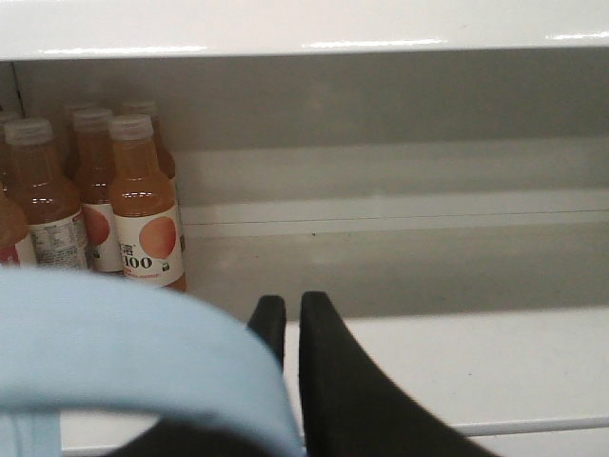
Operator: Do you know how wide the cap near (127,128) is?
Robot: 2.4 centimetres
Operator: The length of the cap near (127,128) is what?
Robot: 3.8 centimetres
Operator: distance camera the cap near (127,128)
Robot: 44.3 centimetres
